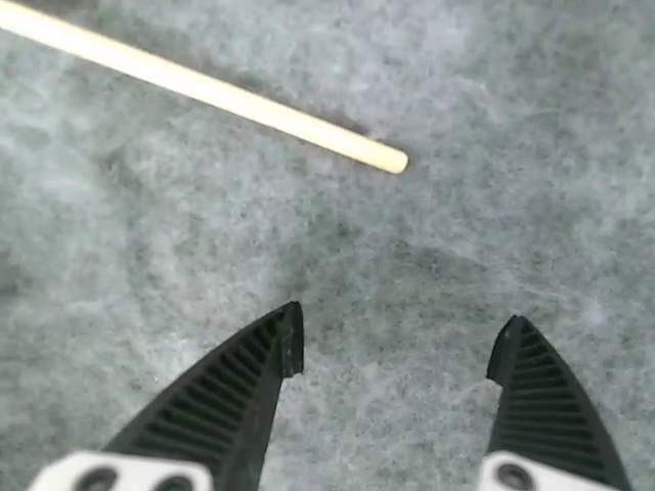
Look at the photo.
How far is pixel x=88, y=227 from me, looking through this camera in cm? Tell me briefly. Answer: Estimated at 12.0 cm.
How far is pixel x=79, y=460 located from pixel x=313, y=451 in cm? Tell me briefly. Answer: Just about 7.6 cm.
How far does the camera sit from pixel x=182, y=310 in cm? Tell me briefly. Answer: Somewhere near 12.5 cm.
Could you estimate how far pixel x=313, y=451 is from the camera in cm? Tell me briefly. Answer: About 13.3 cm.
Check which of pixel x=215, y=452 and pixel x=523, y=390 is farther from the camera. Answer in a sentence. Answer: It would be pixel x=523, y=390.
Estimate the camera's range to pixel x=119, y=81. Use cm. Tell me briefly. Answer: 11.5 cm or so.
